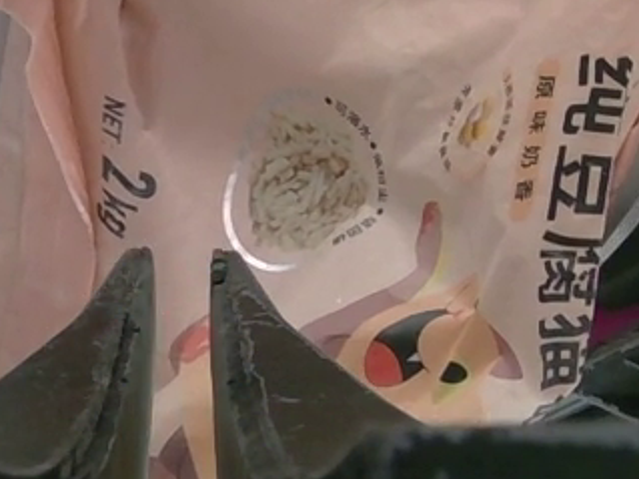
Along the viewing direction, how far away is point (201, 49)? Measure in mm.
181
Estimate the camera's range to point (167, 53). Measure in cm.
17.7
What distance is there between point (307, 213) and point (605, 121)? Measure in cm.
13.0
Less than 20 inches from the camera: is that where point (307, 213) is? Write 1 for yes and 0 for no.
1
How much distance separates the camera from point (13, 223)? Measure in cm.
22.5
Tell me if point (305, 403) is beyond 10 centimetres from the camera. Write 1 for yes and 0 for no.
0
